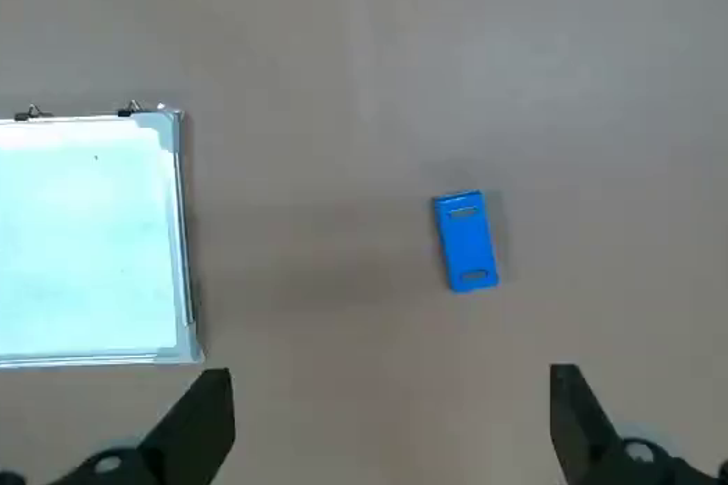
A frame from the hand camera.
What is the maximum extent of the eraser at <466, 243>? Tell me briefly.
The length of the eraser at <466, 243> is about 11.0 cm.

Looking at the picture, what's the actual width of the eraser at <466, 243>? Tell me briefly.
The breadth of the eraser at <466, 243> is about 5.6 cm.

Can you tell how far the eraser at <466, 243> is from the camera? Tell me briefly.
The z-distance from the camera to the eraser at <466, 243> is 59.9 cm.

